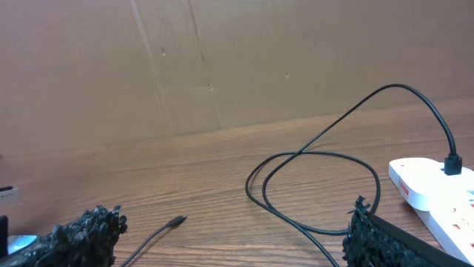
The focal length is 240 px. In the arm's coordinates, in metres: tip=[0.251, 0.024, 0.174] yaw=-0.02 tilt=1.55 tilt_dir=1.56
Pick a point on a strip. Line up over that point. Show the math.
Strip: at (437, 193)
Spot straight below the gripper: below the picture
Gap right in the picture ≈ 0.189 m
Gap up in the picture ≈ 0.131 m
Picture right, in the arm's axes = (cos(yaw), sin(yaw)) = (cos(-0.02), sin(-0.02)) = (1.000, -0.020)
Picture up, in the arm's axes = (-sin(yaw), cos(yaw)) = (0.020, 1.000)
Move = gap right · picture right + gap up · picture up = 0.189 · (1.000, -0.020) + 0.131 · (0.020, 1.000) = (0.192, 0.127) m
Goal = tip + move = (0.251, 0.024) + (0.192, 0.127) = (0.443, 0.151) m
Length of the move = √(0.192² + 0.127²) = 0.230 m
Lined up already (within 0.02 m)? 0.230 ≥ 0.02, so no
